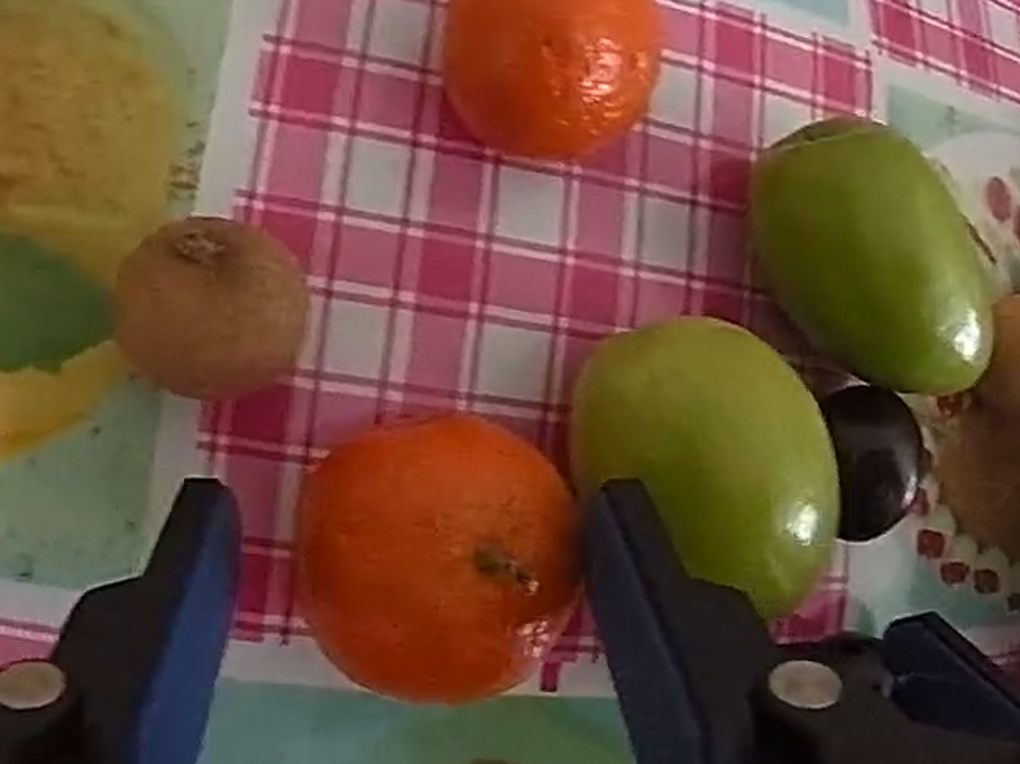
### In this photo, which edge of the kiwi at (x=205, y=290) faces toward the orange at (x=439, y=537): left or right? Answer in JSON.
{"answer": "right"}

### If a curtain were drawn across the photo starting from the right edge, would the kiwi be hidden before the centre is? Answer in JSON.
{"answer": "no"}

